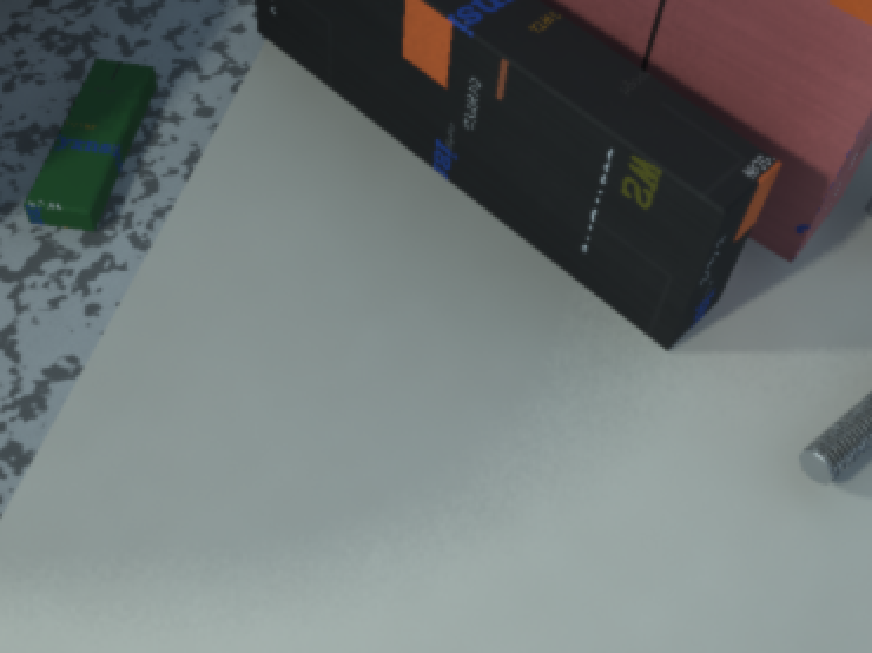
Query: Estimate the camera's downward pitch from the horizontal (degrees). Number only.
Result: 55
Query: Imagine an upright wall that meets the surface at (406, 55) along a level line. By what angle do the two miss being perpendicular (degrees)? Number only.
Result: 90
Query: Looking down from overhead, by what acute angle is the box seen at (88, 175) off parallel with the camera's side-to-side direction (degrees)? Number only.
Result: 83
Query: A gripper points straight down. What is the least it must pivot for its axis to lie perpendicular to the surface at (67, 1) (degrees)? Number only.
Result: 0
